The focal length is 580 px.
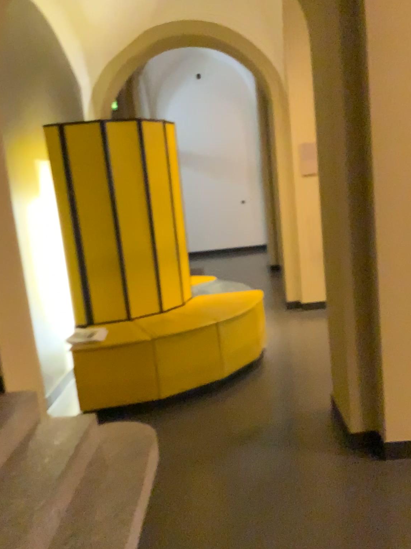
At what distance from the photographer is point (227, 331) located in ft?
13.5

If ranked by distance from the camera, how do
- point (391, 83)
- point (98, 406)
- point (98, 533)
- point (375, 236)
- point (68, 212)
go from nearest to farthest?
point (98, 533) < point (391, 83) < point (375, 236) < point (98, 406) < point (68, 212)

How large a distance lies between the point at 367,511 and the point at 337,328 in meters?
0.92

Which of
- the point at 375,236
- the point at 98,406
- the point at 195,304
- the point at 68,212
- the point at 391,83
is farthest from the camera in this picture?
the point at 195,304

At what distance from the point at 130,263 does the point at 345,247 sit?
1887 millimetres

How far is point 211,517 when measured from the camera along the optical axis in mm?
2515

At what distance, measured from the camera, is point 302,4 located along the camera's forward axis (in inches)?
108

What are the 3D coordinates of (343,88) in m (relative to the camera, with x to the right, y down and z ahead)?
(0.62, -0.84, 2.67)

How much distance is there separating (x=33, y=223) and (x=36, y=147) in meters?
0.58

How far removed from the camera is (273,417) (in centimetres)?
351

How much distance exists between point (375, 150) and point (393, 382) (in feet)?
3.60

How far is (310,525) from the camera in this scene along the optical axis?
2.38 m

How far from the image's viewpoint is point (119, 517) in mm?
2322

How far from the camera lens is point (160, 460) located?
10.2 feet

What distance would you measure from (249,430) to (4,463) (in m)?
1.42

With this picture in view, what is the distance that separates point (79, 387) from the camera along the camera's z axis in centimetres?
363

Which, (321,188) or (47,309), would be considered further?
(47,309)

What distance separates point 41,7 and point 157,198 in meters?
1.68

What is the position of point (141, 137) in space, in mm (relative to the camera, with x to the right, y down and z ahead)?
(-477, -1016, 4314)

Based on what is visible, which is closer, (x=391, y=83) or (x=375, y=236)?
(x=391, y=83)

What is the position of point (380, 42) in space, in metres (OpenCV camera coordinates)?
(0.76, -1.00, 2.56)

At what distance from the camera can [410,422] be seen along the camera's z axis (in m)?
2.82
